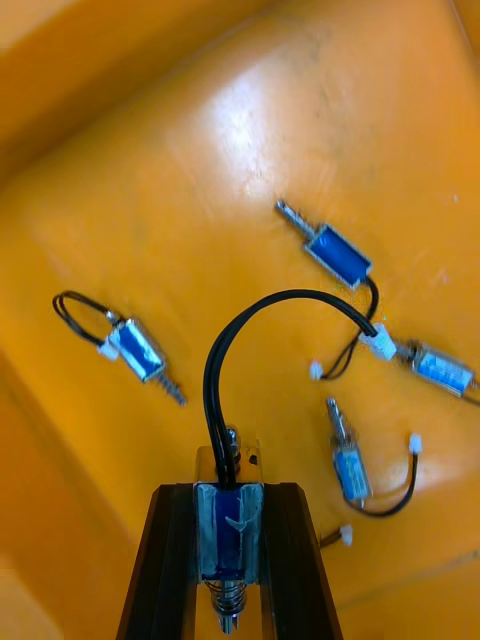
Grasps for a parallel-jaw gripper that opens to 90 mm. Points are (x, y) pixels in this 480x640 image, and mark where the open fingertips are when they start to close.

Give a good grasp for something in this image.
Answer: [[109, 369], [156, 306]]

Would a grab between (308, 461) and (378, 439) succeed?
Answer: Yes

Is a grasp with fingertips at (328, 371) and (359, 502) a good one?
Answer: Yes

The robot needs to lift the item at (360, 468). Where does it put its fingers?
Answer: [[306, 450], [374, 430]]

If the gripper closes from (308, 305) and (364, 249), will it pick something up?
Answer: No

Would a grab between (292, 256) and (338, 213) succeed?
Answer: Yes

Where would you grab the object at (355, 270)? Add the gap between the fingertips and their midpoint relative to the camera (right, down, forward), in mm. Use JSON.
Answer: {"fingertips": [[291, 270], [344, 208]], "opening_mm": 38, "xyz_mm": [41, -33, 186]}

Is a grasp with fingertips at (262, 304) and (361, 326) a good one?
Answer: No

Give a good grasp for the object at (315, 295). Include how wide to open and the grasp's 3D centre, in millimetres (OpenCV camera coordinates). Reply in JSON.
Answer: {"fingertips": [[217, 294], [407, 334]], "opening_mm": 82, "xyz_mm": [35, 2, 166]}

